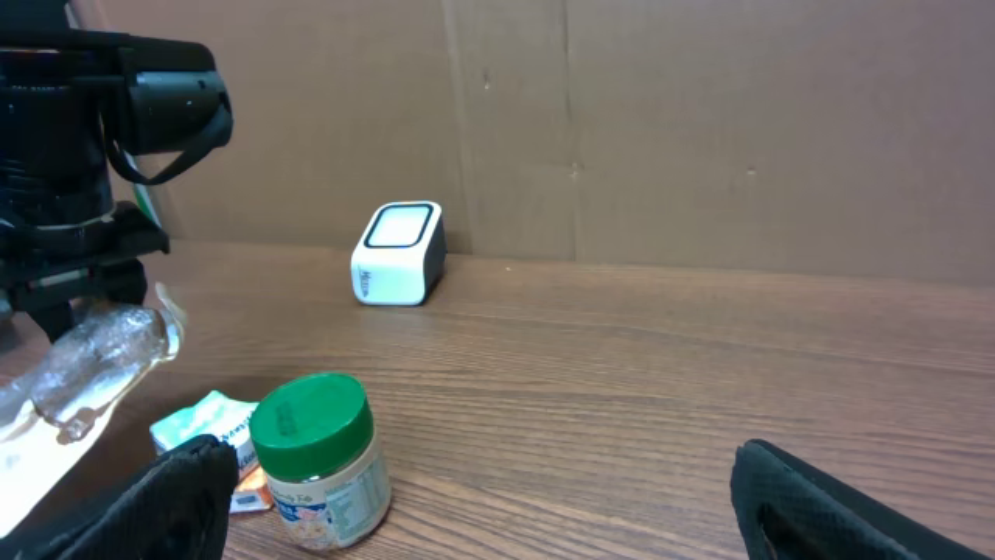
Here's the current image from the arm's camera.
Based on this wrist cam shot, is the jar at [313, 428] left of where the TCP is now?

yes

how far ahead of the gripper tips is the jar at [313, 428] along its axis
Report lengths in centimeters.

14.0 cm

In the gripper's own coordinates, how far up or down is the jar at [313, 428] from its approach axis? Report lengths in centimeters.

11.5 cm down

